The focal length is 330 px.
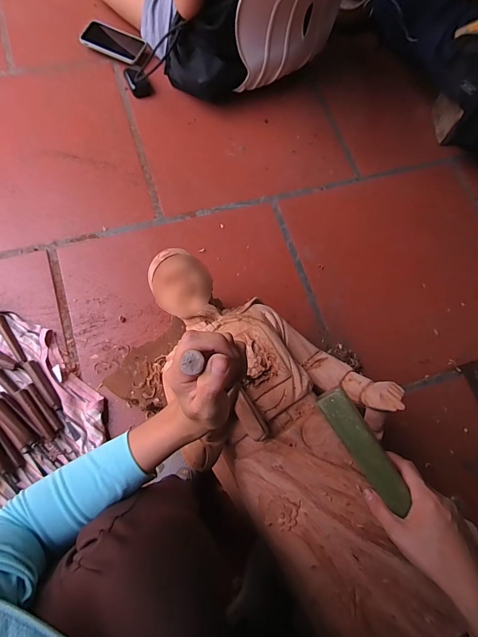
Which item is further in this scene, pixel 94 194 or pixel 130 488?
pixel 94 194

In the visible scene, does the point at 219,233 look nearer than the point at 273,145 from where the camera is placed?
Yes

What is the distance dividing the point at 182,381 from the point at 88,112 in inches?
35.82

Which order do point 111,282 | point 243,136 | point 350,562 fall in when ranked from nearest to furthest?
point 350,562
point 111,282
point 243,136

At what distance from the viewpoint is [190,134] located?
870 mm

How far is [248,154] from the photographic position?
869 millimetres

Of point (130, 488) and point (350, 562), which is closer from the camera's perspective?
point (130, 488)

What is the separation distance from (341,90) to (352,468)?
101.7 centimetres

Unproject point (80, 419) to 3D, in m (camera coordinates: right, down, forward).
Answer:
(-0.299, 0.190, 0.607)

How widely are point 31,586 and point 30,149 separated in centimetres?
89.4

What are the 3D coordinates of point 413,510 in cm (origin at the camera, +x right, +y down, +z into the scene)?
(18.0, 19.9, 33.6)

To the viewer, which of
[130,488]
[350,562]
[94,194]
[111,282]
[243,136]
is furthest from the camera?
[243,136]

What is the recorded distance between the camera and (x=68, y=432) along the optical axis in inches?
23.63

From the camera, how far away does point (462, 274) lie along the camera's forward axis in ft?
2.69

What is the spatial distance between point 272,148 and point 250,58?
19.5cm

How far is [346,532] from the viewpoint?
0.37 meters

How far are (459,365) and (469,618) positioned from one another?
563mm

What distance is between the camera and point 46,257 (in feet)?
2.35

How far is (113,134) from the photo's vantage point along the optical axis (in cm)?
84.9

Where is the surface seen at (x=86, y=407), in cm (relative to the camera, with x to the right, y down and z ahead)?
(-28.5, 16.7, 60.4)

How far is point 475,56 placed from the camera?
2.516ft

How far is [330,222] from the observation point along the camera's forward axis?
2.749 ft

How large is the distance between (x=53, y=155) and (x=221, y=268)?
496 millimetres
